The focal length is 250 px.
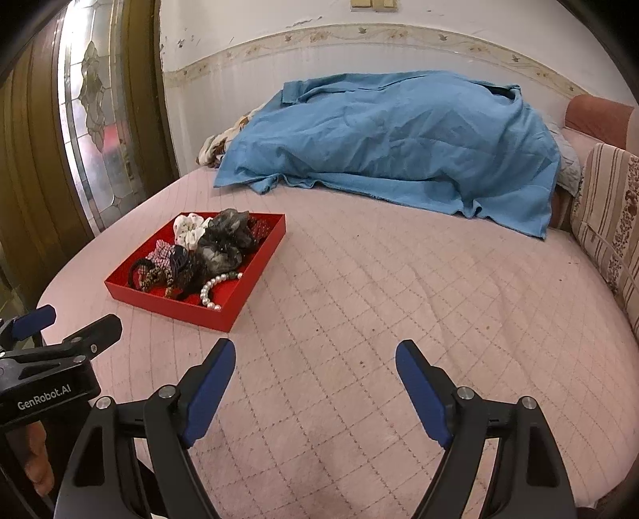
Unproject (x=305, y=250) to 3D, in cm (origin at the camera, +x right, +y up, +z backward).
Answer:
(-1.6, 4.0, -38.9)

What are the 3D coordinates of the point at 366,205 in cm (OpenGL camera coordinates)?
(11.3, 15.4, -51.7)

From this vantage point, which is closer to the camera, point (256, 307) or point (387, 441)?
point (387, 441)

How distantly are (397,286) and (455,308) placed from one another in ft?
0.282

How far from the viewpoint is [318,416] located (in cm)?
18.5

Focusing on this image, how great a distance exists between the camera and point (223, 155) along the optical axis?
0.723 metres

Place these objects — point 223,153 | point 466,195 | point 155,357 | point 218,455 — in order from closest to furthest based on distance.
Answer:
point 218,455, point 155,357, point 466,195, point 223,153

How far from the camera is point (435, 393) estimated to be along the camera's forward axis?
7.1 cm

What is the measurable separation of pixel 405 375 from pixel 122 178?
4.164 feet

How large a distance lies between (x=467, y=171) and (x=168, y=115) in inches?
52.57

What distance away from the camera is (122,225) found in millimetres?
538

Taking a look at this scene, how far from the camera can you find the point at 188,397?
0.068m

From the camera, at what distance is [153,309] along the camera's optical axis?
273 millimetres

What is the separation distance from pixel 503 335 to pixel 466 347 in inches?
2.56

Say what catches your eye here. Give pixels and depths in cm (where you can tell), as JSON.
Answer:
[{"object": "striped cushion", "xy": [610, 228]}, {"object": "bed", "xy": [399, 300], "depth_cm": 29.8}]

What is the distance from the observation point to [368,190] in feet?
1.864

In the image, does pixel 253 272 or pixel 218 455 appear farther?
pixel 253 272

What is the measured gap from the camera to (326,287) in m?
0.321
